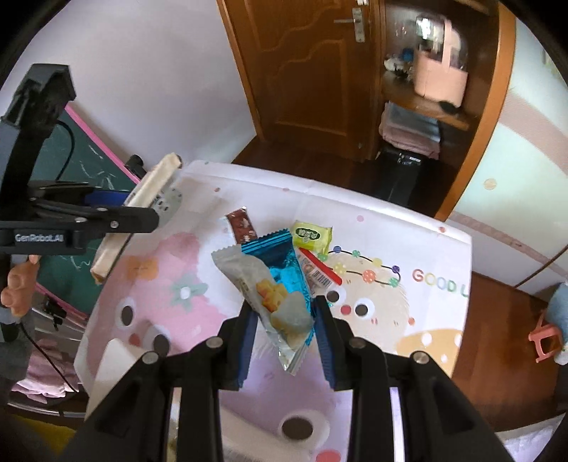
Could you estimate how far the red-and-white packet seen at (320, 275) is from the camera? Give it in cm. Format: JSON
=> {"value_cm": 30.7}
Estimate how far from the lens the blue-and-white snack packet seen at (277, 302) is. Give it in cm. Format: JSON
=> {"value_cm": 11.2}
Which has the larger depth value, the brown wrapper seen at (243, 226) or the cartoon-printed tablecloth seen at (408, 249)? Format: JSON
=> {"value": "brown wrapper"}
If I'm looking through this camera, how far away is the yellow-green packet seen at (311, 236)? Give it in cm. Format: JSON
=> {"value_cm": 32.4}
